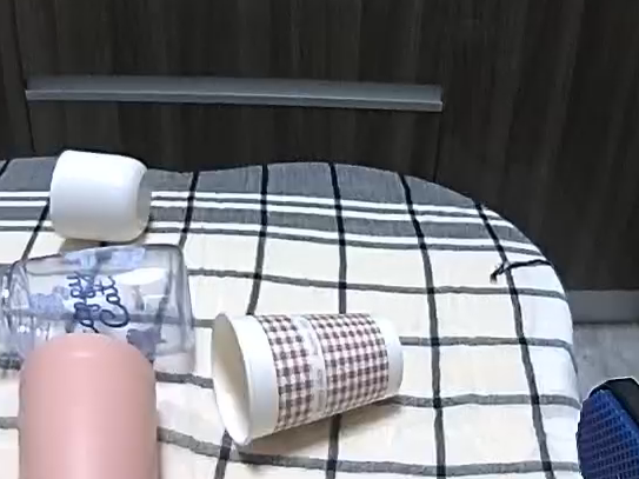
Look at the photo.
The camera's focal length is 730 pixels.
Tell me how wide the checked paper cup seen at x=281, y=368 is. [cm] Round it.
6 cm
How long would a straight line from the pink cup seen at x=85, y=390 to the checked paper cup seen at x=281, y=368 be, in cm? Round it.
10 cm
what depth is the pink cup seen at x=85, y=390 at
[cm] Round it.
33 cm
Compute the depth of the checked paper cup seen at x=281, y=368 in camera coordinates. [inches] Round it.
14 in
